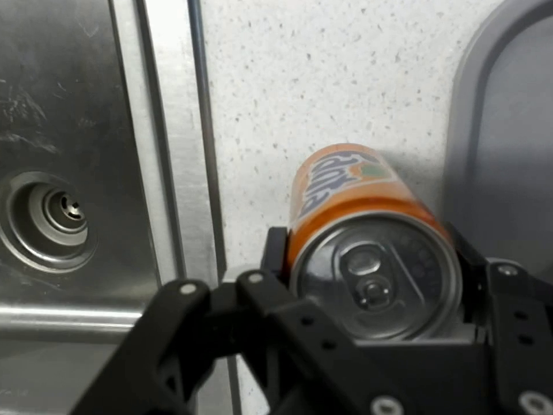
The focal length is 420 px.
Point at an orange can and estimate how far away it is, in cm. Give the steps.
Position in the image: (371, 258)
Opposite edges: (288, 241), (449, 241)
Apparent size = 449 − 288 = 161 px
Real size ≈ 5.2 cm
Distance = focal length × real size / apparent size = 420 × 5.2 / 161 = 13.6 cm
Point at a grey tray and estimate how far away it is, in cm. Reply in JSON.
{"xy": [545, 165], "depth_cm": 23.6}
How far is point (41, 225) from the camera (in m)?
0.482
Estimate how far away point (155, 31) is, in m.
0.231
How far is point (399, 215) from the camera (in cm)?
13.4
